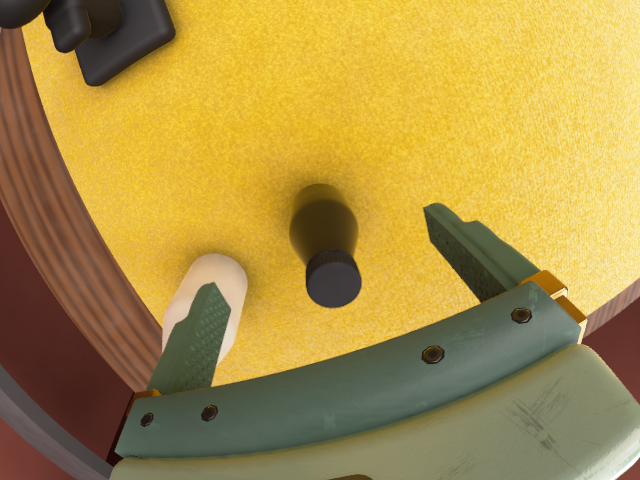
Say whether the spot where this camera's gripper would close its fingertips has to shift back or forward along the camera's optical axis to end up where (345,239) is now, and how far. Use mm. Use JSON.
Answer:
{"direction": "forward", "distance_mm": 34}

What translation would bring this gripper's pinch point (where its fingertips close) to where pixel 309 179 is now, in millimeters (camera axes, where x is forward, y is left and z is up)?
(105, 9, 62)

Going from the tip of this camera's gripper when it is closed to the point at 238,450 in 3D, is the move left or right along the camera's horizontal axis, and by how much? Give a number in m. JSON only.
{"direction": "left", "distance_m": 0.017}

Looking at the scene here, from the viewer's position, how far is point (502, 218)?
0.285 meters

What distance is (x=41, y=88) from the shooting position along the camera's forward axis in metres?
0.191

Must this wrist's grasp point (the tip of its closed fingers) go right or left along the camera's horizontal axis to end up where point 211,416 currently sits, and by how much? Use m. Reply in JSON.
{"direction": "left", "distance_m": 0.025}

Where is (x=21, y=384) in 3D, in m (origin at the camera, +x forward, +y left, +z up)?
(0.433, 0.723, -0.350)

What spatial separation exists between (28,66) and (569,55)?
57.6 centimetres

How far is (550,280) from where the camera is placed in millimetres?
69

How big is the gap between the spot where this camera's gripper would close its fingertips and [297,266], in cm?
14.2

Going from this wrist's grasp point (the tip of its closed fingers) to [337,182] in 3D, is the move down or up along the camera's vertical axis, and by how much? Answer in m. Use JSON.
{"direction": "up", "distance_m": 0.060}

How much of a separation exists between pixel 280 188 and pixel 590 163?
363 millimetres

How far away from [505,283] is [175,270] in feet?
0.943

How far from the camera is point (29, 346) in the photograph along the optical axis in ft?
1.655

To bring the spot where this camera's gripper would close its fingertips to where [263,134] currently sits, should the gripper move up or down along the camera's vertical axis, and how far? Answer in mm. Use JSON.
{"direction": "up", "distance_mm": 97}

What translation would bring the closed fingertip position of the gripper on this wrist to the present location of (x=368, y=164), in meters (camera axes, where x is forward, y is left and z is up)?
(0.102, -0.041, 0.075)

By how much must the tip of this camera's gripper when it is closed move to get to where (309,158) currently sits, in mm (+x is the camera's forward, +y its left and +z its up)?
(97, 9, 79)

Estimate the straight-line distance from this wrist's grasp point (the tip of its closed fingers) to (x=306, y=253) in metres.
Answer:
0.034

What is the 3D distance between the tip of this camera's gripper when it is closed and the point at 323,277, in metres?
0.010

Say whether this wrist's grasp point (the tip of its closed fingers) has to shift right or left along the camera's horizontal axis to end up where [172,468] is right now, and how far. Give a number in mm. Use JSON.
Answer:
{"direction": "left", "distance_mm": 31}
